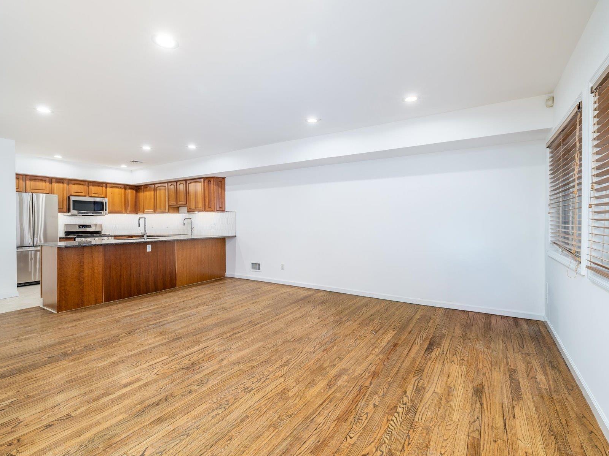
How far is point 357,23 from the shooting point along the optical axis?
2042 millimetres

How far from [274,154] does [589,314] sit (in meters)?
4.30

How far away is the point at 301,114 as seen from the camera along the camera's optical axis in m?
3.74

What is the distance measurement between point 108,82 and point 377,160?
3.56 m

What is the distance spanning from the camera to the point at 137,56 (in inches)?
93.3

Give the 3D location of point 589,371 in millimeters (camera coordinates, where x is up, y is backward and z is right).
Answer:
(-951, -2018, 1879)

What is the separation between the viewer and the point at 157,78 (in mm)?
2750

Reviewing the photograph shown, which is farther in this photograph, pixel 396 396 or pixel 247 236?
pixel 247 236

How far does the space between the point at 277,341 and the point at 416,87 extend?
291 cm

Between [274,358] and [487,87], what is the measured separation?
3.34m

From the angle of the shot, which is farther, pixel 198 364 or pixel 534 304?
pixel 534 304

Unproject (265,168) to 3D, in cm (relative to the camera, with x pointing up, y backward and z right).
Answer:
(108, -536, -71)

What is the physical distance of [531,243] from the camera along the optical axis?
3722 mm

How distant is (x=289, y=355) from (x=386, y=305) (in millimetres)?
2102

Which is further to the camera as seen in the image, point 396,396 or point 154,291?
point 154,291

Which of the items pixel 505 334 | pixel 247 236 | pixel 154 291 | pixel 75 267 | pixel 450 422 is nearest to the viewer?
pixel 450 422

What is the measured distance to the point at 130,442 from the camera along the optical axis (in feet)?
5.24

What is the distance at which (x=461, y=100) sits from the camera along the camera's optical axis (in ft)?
10.9

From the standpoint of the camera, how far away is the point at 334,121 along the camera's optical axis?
4.00 m

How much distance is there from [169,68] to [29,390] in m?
2.74

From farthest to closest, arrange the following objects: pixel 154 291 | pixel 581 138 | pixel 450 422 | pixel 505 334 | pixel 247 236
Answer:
1. pixel 247 236
2. pixel 154 291
3. pixel 505 334
4. pixel 581 138
5. pixel 450 422

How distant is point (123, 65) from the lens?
8.20 feet

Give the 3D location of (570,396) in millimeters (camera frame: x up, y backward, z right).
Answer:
(-1160, -2093, 1820)
